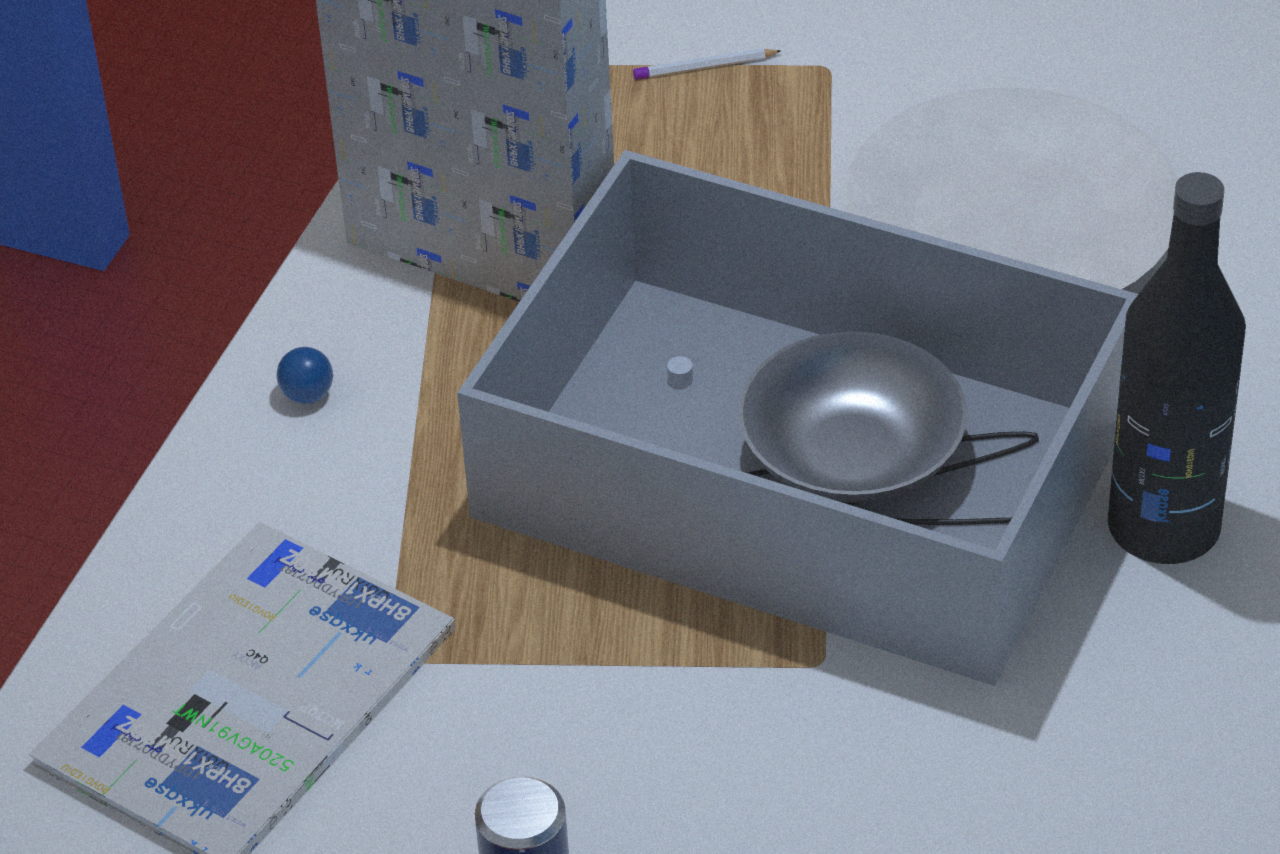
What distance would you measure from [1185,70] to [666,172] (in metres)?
0.473

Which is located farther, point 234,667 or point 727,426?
point 727,426

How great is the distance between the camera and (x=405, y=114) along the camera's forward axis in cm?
247.3

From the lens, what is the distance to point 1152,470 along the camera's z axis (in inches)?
90.41

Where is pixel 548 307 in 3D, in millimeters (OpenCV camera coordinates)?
(-62, -81, 2411)

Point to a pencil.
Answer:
(703, 63)

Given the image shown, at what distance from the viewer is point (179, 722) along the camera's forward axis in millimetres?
2275

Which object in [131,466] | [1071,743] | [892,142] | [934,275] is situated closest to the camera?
[1071,743]

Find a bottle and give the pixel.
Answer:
[1178, 391]

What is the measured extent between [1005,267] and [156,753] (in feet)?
2.137

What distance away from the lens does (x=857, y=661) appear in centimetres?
230.6

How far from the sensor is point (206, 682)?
229.8 cm

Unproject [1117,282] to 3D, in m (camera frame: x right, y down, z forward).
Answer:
(0.339, -0.103, 2.517)

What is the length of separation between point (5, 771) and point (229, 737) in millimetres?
145

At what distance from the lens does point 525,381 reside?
2410 millimetres

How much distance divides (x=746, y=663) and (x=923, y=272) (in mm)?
312

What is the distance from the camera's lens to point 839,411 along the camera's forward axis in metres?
2.449

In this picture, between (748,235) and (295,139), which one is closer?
(748,235)

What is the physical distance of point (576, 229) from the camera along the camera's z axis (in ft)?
7.961
